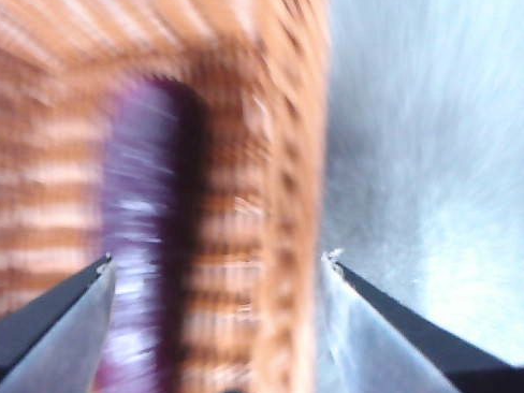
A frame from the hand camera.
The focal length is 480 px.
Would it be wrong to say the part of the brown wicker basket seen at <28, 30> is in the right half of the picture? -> yes
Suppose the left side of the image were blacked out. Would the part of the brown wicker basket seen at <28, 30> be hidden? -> yes
